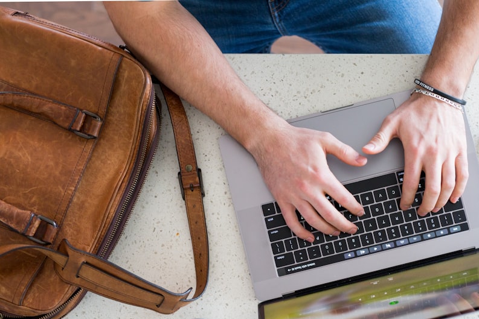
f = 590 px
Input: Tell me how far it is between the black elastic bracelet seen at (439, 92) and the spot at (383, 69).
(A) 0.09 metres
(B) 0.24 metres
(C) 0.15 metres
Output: A
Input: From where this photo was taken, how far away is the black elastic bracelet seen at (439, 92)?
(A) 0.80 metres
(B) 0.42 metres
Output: A
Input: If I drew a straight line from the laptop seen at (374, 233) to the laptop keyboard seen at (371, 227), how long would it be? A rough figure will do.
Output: 0.01 metres
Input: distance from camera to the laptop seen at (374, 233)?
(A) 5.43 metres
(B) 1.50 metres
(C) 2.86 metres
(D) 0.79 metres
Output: D
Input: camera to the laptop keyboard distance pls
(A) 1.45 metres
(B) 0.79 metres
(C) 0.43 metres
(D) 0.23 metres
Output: B
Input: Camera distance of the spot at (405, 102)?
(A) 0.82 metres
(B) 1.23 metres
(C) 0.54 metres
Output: A
